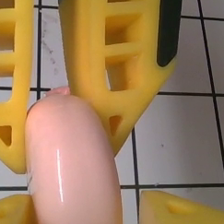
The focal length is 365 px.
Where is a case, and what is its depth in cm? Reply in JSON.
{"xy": [75, 202], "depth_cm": 7.7}
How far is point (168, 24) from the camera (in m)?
0.099
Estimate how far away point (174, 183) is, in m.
0.373
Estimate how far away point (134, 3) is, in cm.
9.6
